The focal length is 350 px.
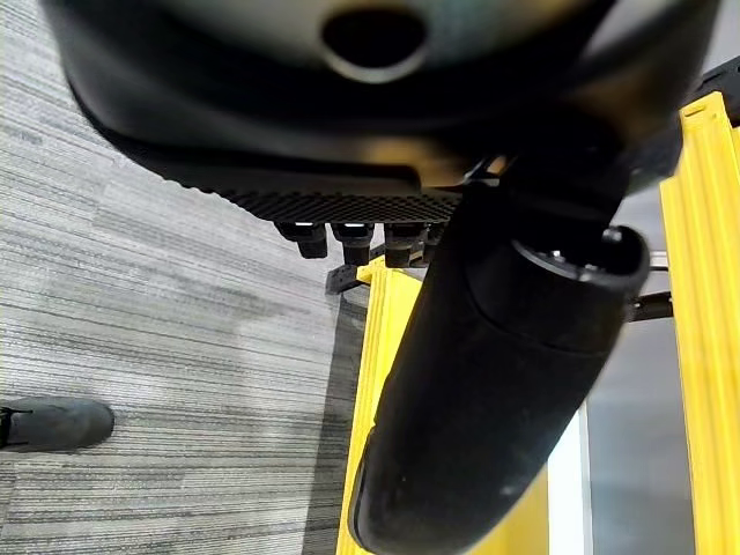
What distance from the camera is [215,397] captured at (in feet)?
1.847

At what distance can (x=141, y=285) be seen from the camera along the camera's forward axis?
0.532m

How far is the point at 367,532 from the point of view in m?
0.095

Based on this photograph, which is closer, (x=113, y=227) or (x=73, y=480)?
(x=73, y=480)

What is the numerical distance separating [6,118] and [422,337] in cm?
71.5

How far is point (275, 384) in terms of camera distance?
2.037ft

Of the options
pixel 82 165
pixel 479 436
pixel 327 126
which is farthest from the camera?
pixel 82 165

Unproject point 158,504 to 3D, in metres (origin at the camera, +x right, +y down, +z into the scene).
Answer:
(-0.324, 0.304, 0.498)

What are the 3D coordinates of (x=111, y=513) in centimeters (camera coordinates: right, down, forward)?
(-36.9, 29.9, 46.6)

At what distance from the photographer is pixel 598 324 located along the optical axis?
2.49 inches

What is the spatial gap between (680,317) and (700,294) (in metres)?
0.021

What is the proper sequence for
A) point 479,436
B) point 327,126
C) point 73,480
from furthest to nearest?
point 73,480 > point 479,436 > point 327,126

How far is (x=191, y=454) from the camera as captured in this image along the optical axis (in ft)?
1.739

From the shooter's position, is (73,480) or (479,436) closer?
(479,436)

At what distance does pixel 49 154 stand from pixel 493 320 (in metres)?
0.693

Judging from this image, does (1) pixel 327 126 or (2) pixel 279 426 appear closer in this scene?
(1) pixel 327 126

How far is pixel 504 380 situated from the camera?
0.068 meters

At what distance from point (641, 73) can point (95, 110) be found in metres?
0.080

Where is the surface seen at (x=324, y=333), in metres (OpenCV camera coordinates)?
(-0.124, 0.084, 0.694)

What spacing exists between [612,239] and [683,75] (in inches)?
1.04

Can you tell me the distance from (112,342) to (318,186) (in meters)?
0.581

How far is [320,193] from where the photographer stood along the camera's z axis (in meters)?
0.073

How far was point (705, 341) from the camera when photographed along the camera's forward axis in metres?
0.247
